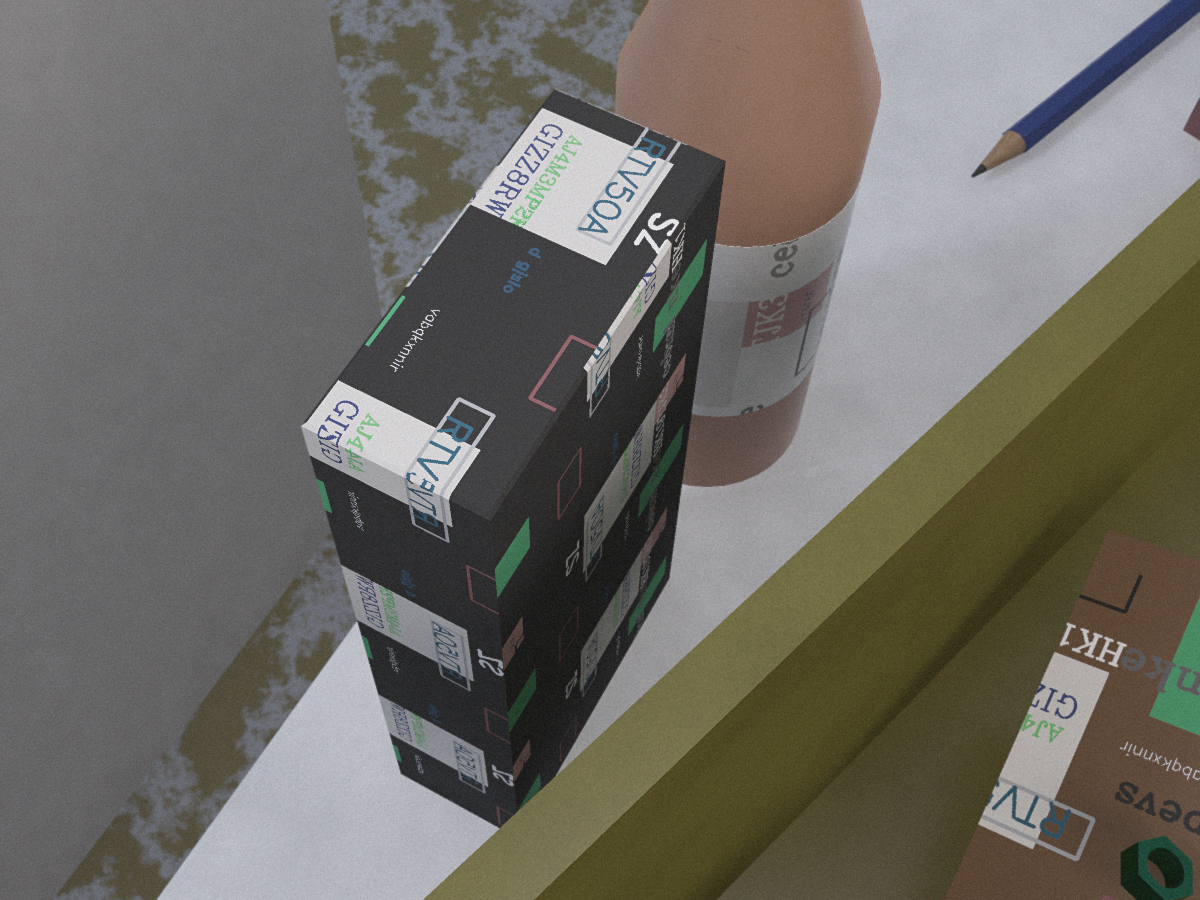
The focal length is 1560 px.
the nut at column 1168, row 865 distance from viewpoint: 32.9 centimetres
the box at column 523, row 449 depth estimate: 25.4 centimetres
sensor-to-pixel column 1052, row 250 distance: 50.3 centimetres
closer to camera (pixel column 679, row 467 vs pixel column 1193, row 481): pixel column 679, row 467
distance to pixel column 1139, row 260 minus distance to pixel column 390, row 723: -8.7 centimetres
